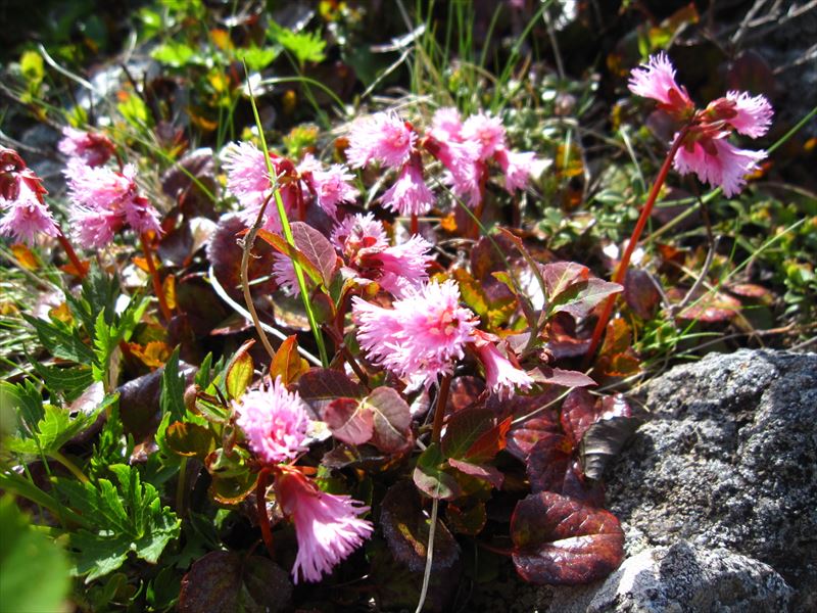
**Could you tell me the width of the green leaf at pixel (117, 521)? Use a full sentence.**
The green leaf at pixel (117, 521) has a width of 1.9 centimeters.

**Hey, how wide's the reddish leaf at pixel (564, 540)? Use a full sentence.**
In reality, the reddish leaf at pixel (564, 540) is 2.2 centimeters wide.

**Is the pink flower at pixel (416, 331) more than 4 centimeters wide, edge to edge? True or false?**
False.

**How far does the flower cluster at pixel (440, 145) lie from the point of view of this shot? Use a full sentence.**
The camera's distance to the flower cluster at pixel (440, 145) comes out to 24.3 centimeters.

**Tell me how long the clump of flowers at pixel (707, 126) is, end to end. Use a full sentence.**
Measured along its longest side, the clump of flowers at pixel (707, 126) is about 3.2 centimeters.

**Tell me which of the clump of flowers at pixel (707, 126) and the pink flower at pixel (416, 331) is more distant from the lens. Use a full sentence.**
Of the clump of flowers at pixel (707, 126) and the pink flower at pixel (416, 331), the more remote from the camera is the clump of flowers.

